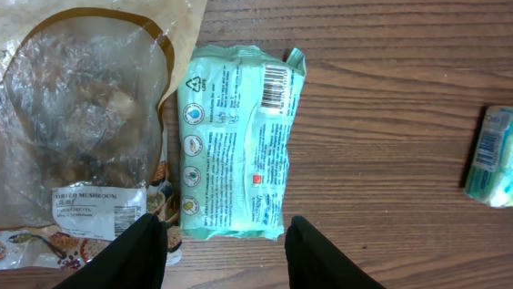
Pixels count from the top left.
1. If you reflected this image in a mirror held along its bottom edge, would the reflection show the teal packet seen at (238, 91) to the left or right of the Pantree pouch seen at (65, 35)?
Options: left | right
right
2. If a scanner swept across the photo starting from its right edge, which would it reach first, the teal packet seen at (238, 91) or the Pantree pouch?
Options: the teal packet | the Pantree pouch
the teal packet
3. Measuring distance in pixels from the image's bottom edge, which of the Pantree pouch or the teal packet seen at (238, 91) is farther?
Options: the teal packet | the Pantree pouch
the Pantree pouch
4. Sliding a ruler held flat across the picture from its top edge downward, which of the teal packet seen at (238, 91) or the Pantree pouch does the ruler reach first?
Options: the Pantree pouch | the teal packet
the Pantree pouch
